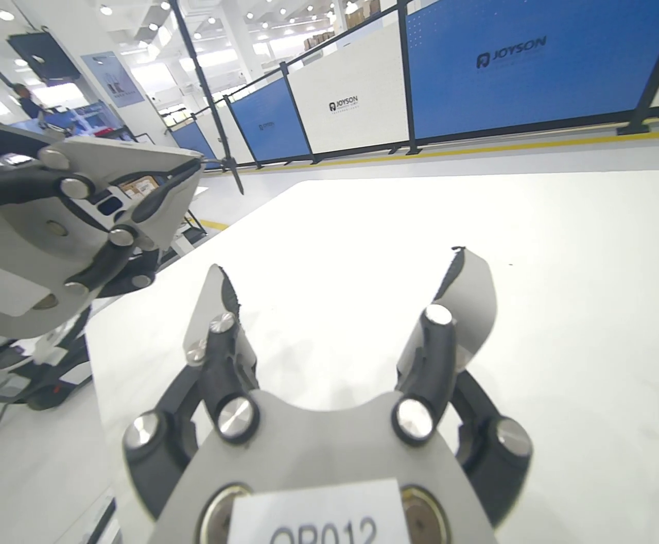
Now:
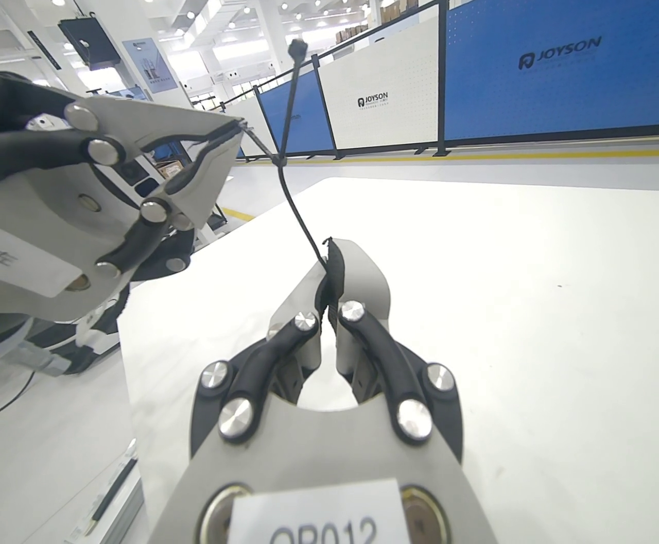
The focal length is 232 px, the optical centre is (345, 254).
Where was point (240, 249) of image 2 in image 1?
[214, 257]
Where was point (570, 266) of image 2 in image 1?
[516, 243]
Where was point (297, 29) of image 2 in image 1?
[265, 37]
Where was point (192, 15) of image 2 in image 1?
[155, 27]
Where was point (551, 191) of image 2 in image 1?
[502, 179]
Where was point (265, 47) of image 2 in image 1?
[234, 57]
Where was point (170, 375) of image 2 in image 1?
[144, 387]
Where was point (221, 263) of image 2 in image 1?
[195, 273]
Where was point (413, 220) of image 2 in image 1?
[381, 214]
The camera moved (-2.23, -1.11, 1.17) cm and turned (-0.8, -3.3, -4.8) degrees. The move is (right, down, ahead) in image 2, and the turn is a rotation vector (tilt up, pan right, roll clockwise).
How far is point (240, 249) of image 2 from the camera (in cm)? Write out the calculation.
Same point in image 1: (214, 257)
Lens distortion: small
Without the rotation = (214, 257) rotated by (0.8, 3.3, 4.8) degrees = (231, 244)
Disparity in x = 231 - 240 = -9 px, too small to triangulate
Estimated depth ≈ 45.8 cm
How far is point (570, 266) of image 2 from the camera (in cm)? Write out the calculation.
Same point in image 1: (516, 243)
Lens distortion: small
Without the rotation = (516, 243) rotated by (0.8, 3.3, 4.8) degrees = (538, 255)
Disparity in x = 538 - 570 = -32 px
Pixels from centre = 538 - 345 = 193 px
Depth = (focal length · move right - pixels from centre · move ahead) / disparity = (232 · (-2.23) - 193 · 1.17) / (-32) = (-517.36 - 225.81) / (-32) = -743.17 / (-32) = 23.2 cm
